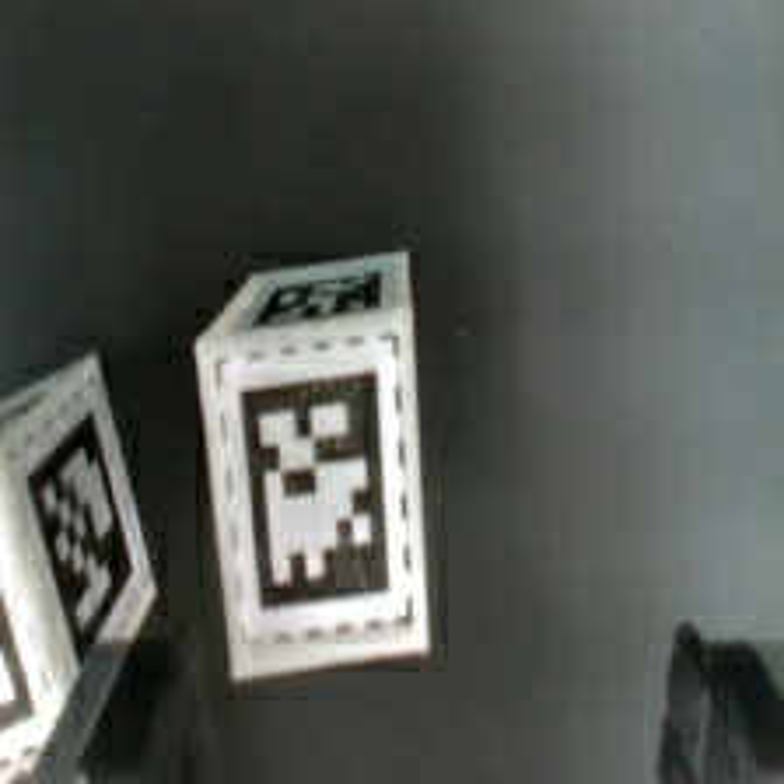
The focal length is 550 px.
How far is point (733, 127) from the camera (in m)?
0.10
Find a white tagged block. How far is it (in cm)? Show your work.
Pixel: (309, 376)
Edge pixels: (210, 478), (419, 455)
Size in pixels = √((419 − 210)² + (478 − 455)²) = 210 px
Real size ≈ 3.1 cm
Distance from the camera = focal length × real size ÷ size in pixels = 550 × 3.1 ÷ 210 = 8.1 cm
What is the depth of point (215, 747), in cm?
12.4
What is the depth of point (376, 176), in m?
0.11
